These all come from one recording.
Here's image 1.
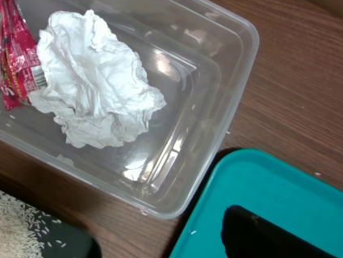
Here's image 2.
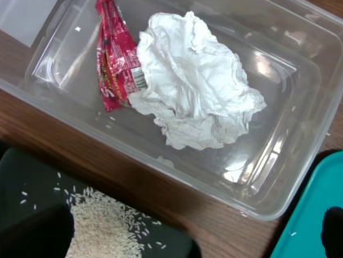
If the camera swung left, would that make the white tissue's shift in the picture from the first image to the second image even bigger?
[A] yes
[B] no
[A] yes
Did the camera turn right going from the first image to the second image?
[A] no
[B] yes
[A] no
